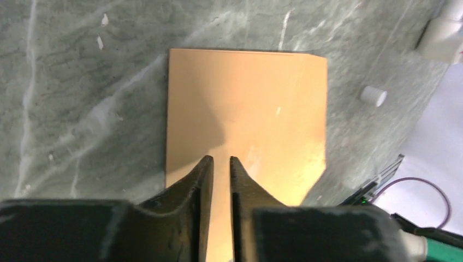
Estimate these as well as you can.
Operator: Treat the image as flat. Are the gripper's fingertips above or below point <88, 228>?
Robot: Above.
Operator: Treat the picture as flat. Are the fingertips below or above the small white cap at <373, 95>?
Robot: Below.
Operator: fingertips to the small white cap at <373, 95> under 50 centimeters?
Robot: Yes.
